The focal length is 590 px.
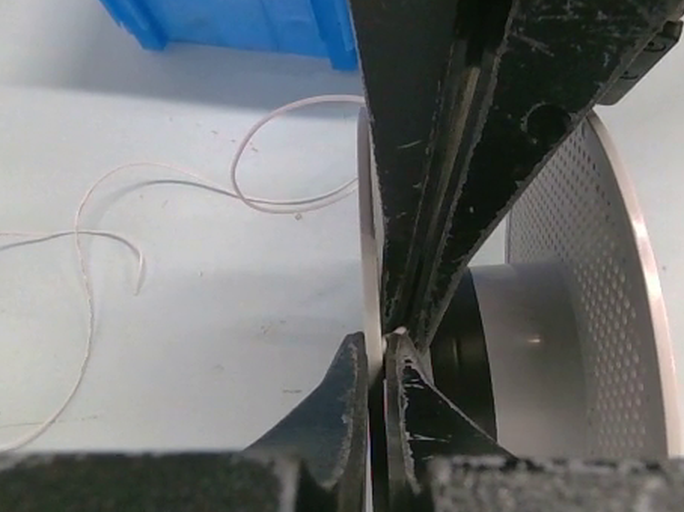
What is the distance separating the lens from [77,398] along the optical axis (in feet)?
1.14

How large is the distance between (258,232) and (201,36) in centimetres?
14.9

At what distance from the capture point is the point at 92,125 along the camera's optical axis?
0.41m

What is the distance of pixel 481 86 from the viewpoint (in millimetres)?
105

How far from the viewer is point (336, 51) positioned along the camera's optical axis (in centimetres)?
37.8

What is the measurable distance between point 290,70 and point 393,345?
31.0 cm

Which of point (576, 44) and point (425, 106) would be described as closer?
point (576, 44)

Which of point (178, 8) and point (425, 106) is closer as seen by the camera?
point (425, 106)

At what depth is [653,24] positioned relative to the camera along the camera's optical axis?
3.29 inches

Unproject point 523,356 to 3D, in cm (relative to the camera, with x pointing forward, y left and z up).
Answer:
(17.9, -5.7, -3.1)

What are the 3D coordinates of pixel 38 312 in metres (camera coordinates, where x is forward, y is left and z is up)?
(0.369, 0.184, -0.035)

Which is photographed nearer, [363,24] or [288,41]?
[363,24]

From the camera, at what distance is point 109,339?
0.36 m

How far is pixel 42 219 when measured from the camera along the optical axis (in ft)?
1.29

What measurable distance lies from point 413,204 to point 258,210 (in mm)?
252

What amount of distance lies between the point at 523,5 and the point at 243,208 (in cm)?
29.8

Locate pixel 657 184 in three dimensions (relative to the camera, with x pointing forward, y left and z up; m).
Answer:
(0.335, -0.187, 0.043)

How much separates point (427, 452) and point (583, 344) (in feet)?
0.35

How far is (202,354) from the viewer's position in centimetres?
34.3

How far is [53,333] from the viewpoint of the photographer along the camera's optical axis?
363 mm

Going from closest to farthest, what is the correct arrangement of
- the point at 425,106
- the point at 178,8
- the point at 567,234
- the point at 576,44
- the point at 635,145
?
the point at 576,44 < the point at 425,106 < the point at 567,234 < the point at 635,145 < the point at 178,8

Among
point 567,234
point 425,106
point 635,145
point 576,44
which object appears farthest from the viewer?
point 635,145

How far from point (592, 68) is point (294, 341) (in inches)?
10.46
